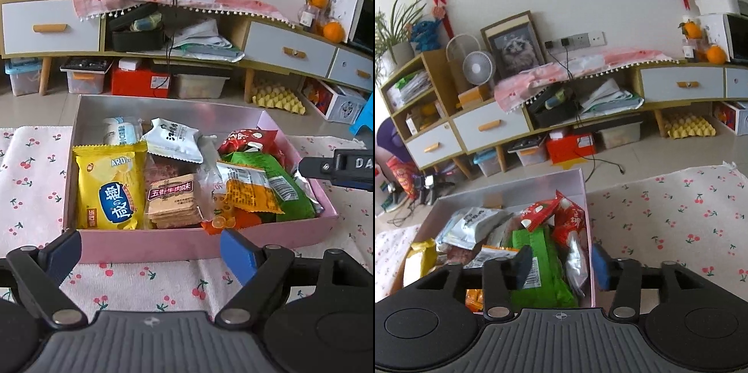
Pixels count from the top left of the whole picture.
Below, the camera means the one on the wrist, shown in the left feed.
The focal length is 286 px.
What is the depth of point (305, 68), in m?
1.080
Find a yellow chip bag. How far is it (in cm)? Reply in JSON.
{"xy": [109, 186], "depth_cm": 22.1}
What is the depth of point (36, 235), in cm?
23.1
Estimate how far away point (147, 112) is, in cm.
34.9
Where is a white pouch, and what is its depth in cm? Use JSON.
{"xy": [172, 138], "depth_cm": 28.4}
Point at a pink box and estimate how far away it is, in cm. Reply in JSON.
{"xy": [191, 245], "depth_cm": 21.5}
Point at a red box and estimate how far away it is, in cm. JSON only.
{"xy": [139, 80], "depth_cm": 106.0}
